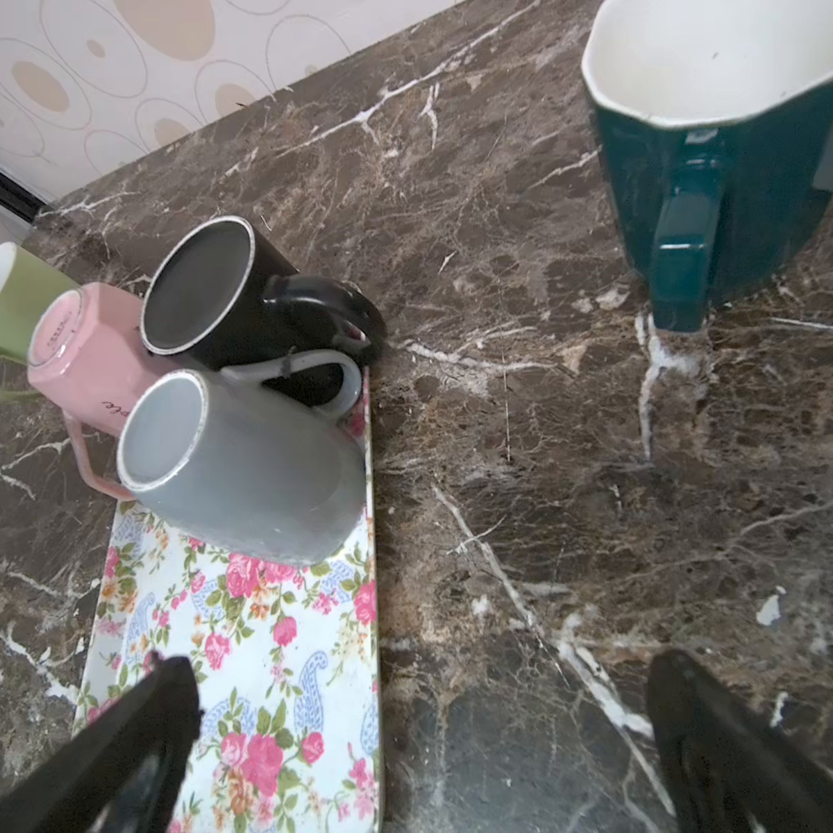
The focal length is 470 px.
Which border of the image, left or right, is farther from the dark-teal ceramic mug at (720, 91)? left
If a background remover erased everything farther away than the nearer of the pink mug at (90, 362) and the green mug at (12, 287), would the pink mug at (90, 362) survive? yes
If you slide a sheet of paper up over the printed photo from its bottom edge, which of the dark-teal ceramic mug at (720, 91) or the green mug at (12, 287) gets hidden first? the green mug
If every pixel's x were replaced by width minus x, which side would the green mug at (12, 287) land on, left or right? right
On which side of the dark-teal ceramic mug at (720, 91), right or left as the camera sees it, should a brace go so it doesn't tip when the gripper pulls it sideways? left
